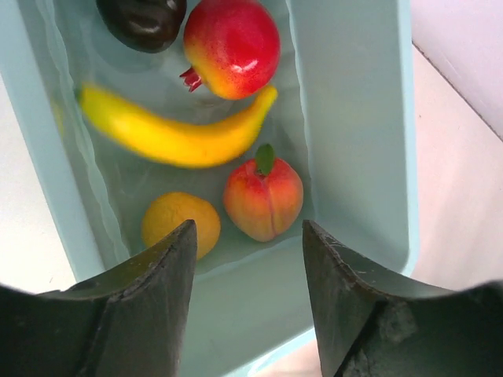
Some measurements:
### Would the gripper's straight-line trajectory pass within 1.3 cm of the red fruit at x=232, y=47? Return JSON.
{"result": false}

### Which side of the banana are the gripper jaws on in the image, right or left? Return JSON.
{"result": "right"}

### In the frame, which way do you look from the red fruit at x=232, y=47 to find the banana: down or up? Return JSON.
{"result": "down"}

